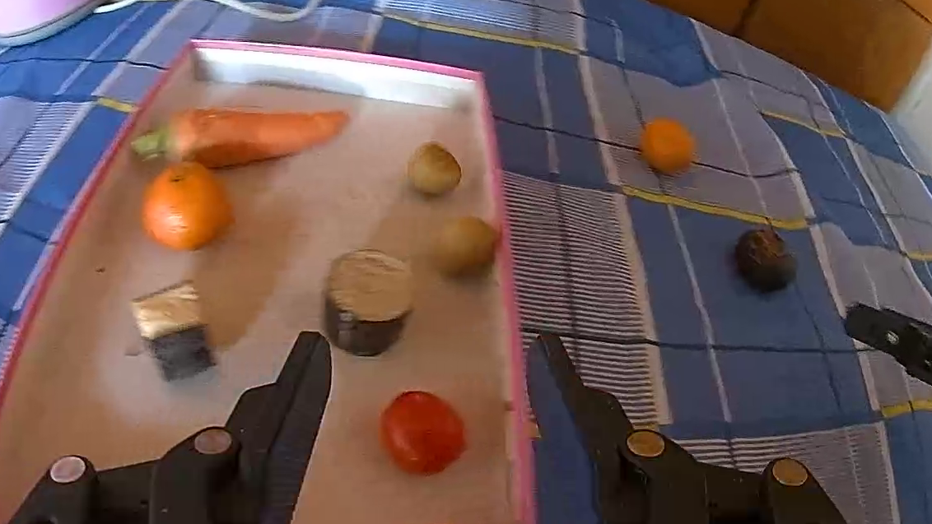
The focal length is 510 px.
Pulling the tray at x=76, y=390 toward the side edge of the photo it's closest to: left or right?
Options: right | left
left
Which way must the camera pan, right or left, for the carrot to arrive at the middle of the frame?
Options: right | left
left
